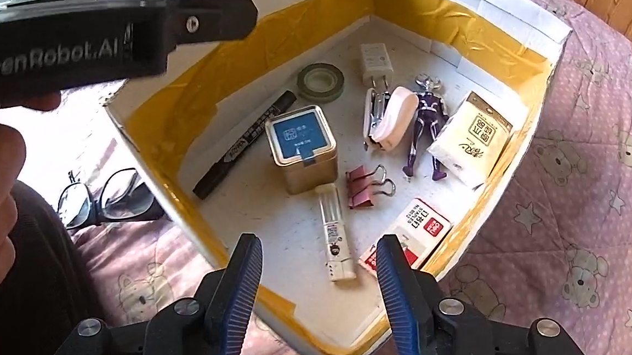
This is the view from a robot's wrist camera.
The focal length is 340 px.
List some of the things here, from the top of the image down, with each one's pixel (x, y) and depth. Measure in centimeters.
1. white power adapter: [375, 59], 33.3 cm
2. green tape roll: [320, 82], 34.3 cm
3. pink stapler: [402, 106], 28.5 cm
4. purple action figure: [431, 113], 30.2 cm
5. beige tissue pack: [470, 144], 26.4 cm
6. beige square tin: [303, 144], 25.5 cm
7. black marker pen: [219, 171], 29.7 cm
8. pink binder clip: [360, 183], 28.1 cm
9. black eyeglasses: [125, 196], 29.1 cm
10. red and white box: [420, 228], 26.4 cm
11. white plastic tube: [341, 265], 24.5 cm

